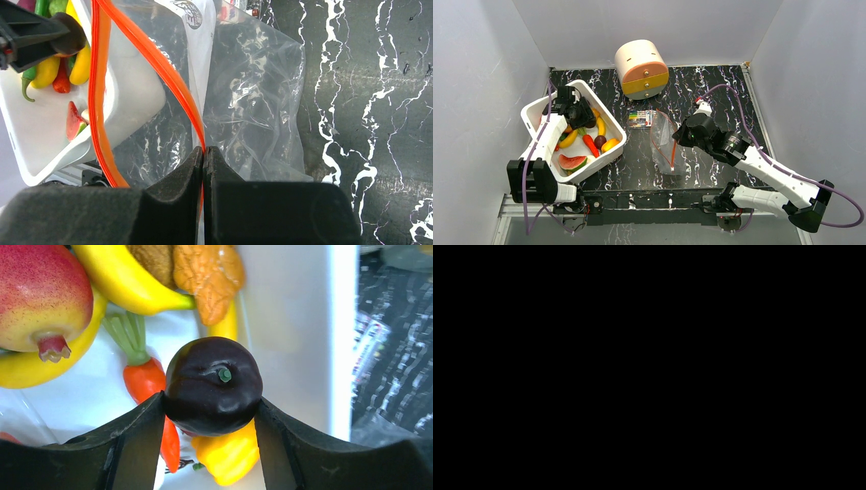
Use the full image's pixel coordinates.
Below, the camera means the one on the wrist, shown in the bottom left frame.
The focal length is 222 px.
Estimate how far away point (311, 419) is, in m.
0.177
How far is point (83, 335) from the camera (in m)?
0.185
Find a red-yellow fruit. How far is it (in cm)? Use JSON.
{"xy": [41, 291], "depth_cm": 12.0}
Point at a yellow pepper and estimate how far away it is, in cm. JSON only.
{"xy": [230, 454], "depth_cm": 24.2}
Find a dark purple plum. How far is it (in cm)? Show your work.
Pixel: (212, 385)
Opposite edges: (204, 436), (222, 337)
Apparent size = √((222 - 204)² + (436 - 337)²) = 101 px
Real size ≈ 5.7 cm
Depth = focal length · real size / apparent size = 222 · 5.7 / 101 = 12.5 cm
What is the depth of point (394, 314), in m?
0.337
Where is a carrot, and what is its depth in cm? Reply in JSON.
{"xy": [145, 382], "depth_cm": 21.0}
